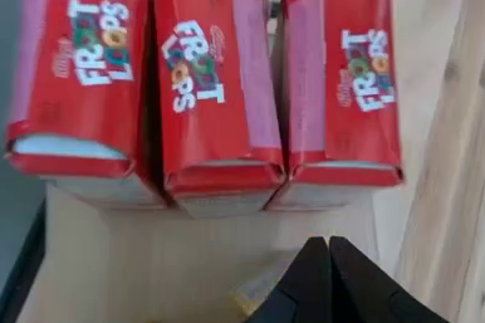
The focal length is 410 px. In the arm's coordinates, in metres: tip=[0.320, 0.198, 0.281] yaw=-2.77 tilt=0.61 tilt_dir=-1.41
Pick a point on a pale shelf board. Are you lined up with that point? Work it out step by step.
Pale shelf board: pixel (165, 260)
Spot straight below the gripper: (251, 277)
Offset right in the image: about -0.060 m
Offset up in the image: about 0.006 m
Image right, in the arm's axes = (cos(yaw), sin(yaw)) = (cos(-2.77), sin(-2.77)) = (-0.932, -0.363)
Image up, in the arm's axes = (-sin(yaw), cos(yaw)) = (0.363, -0.932)
Move = offset right * image right + offset up * image up = -0.060 * (-0.932, -0.363) + 0.006 * (0.363, -0.932) = (0.058, 0.016) m
Target = tip + move = (0.320, 0.198) + (0.058, 0.016) = (0.378, 0.214) m
Distance to move = sqrt(0.058^2 + 0.016^2) = 0.060 m
Lined up (within 0.02 m)? 0.060 >= 0.02, so no
